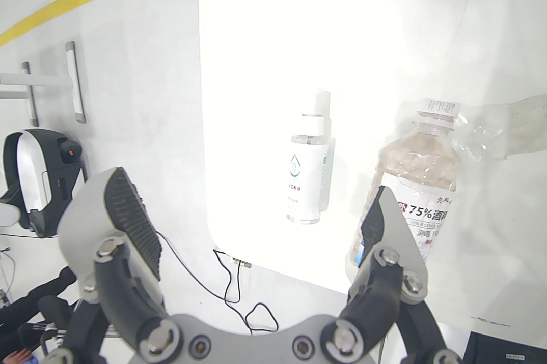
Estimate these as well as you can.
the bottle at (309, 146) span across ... 3.8 centimetres
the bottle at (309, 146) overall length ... 13.8 centimetres
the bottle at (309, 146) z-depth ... 24.6 centimetres
